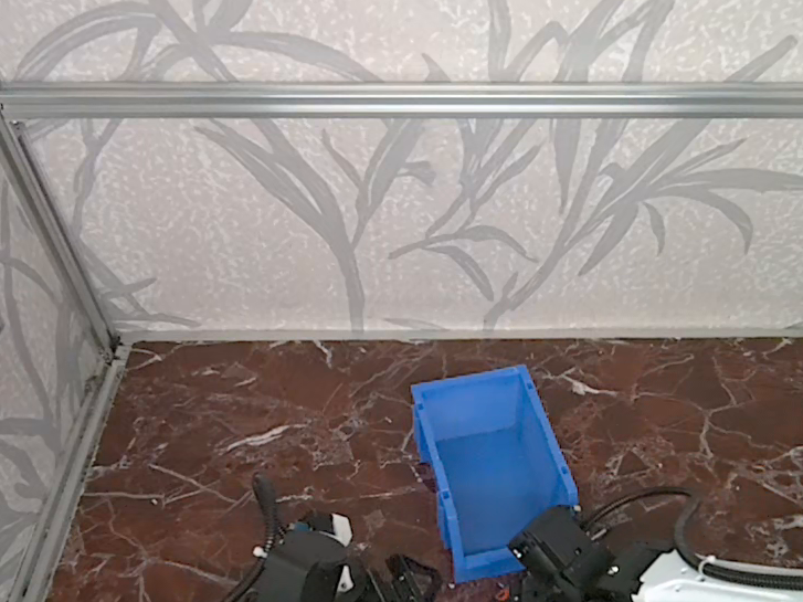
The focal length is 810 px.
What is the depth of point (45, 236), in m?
1.084
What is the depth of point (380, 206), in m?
1.108
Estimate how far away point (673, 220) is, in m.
1.133
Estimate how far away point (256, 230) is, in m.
1.126
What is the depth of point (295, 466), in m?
1.086
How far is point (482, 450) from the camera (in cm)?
110.4
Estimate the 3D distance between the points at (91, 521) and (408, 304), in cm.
53.4
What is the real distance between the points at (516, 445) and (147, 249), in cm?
59.0
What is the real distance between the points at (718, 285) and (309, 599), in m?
0.831
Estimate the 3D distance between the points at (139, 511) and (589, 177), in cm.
73.1
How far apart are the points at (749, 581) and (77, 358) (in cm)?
103.1
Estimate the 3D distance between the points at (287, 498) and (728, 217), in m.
0.711
